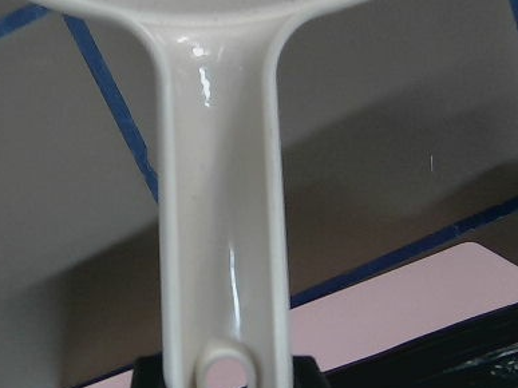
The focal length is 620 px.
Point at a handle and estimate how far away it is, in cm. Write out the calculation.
Location: (224, 277)
Edge pixels: (161, 261), (285, 256)
Span in the image = √((285 - 161)² + (261 - 256)²) = 124 px
Actual span ≈ 3.0 cm
Depth = focal length · actual span / span in the image = 620 · 3.0 / 124 = 15.0 cm
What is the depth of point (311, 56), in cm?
35.2
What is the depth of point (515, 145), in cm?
37.0
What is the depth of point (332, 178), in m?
0.38
